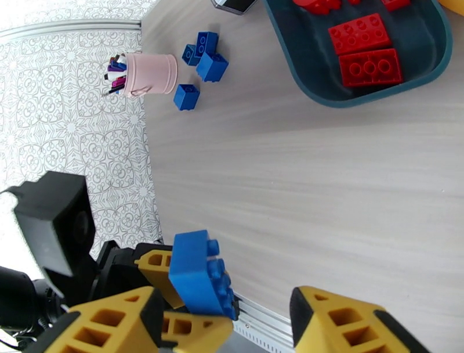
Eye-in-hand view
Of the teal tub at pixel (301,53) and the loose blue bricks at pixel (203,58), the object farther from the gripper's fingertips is the loose blue bricks.
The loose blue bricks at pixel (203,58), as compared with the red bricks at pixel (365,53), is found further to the left in the image.
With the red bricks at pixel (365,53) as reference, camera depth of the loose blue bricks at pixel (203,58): farther.
